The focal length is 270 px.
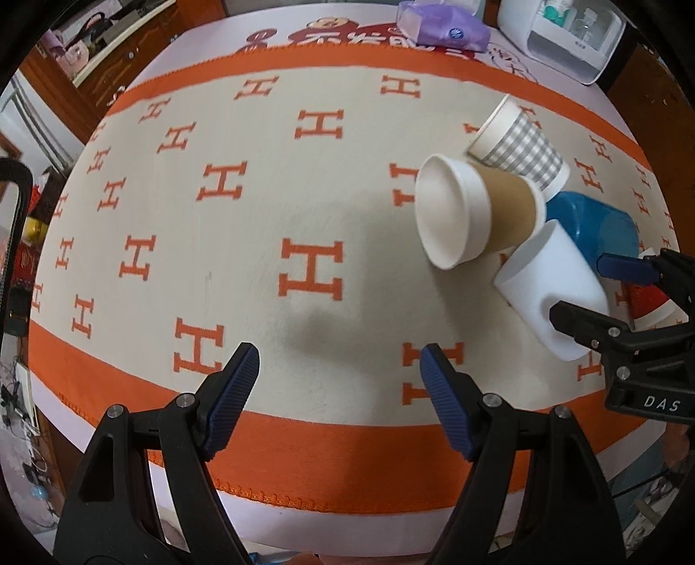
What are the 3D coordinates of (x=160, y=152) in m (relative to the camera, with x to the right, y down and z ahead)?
(-0.210, -0.142, 0.235)

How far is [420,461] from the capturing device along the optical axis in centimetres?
14.9

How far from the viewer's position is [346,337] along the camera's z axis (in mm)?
177

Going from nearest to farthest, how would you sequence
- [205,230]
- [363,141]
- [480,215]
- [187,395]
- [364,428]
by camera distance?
[187,395] < [480,215] < [364,428] < [205,230] < [363,141]

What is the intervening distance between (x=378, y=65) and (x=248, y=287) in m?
0.31

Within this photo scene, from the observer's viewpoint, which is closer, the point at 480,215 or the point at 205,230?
the point at 480,215

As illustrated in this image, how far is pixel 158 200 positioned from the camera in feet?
0.70

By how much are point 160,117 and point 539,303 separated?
1.518ft

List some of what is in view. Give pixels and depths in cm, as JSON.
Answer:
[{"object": "cups", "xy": [551, 287], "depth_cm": 12.9}]

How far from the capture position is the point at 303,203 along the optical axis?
0.676 feet

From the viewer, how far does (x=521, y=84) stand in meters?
0.27

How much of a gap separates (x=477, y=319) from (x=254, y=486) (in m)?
0.21

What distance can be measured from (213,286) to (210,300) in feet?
0.04

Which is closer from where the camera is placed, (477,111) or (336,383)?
(336,383)

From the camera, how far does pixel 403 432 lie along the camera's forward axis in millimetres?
157

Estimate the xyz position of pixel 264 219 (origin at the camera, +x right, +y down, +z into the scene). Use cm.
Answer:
(-6.0, -4.3, 20.3)

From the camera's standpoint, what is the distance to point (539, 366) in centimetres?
16.2

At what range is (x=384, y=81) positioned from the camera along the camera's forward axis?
253 millimetres
